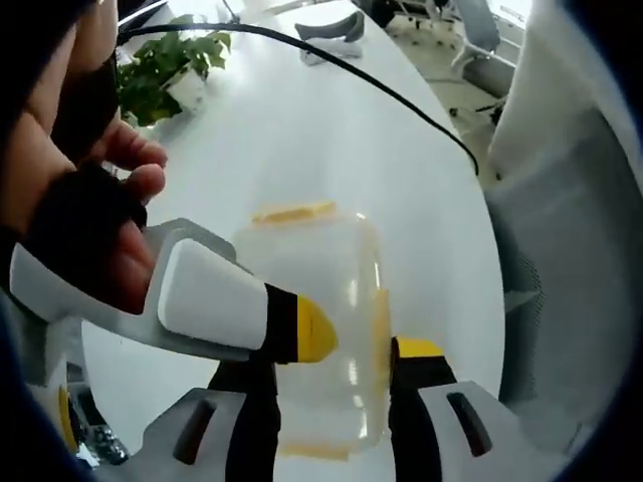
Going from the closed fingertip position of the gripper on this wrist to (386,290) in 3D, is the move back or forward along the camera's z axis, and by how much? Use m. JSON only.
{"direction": "forward", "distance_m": 0.058}

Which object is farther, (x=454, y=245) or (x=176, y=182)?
(x=176, y=182)

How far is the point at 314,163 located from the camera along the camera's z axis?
0.806 ft

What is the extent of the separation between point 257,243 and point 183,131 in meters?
0.418

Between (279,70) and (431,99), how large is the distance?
339 mm

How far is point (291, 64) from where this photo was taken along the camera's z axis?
1.179 feet

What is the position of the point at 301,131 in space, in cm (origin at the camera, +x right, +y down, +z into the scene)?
(-3.5, -15.5, 27.0)

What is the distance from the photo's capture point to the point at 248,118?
314 millimetres

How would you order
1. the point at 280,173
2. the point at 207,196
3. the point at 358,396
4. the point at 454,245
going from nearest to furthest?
1. the point at 358,396
2. the point at 454,245
3. the point at 280,173
4. the point at 207,196

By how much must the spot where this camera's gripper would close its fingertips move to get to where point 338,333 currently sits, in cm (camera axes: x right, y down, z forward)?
(1.3, 3.4, 5.9)

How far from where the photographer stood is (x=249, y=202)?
9.90 inches

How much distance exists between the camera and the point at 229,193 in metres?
0.265

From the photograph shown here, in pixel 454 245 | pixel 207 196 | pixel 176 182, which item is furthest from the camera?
pixel 176 182

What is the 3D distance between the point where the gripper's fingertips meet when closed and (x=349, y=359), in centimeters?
7.9

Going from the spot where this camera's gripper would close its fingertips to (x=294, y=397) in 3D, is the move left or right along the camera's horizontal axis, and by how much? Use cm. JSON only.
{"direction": "left", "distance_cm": 3.0}

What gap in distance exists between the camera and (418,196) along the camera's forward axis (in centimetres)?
20.4

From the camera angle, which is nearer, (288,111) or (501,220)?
(501,220)

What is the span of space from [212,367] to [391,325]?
8.32 inches

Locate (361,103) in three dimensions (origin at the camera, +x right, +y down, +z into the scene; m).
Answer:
(0.050, -0.203, 0.264)

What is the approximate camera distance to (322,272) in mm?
204

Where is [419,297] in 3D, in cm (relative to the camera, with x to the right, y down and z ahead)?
(8.4, 5.1, 17.6)

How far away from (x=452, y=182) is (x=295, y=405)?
0.945 feet

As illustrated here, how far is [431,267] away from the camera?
181 mm

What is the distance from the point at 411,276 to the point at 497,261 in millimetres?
98

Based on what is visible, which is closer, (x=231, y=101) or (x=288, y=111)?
(x=288, y=111)

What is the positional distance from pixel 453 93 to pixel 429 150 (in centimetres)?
151.4

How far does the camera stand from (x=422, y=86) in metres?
0.254
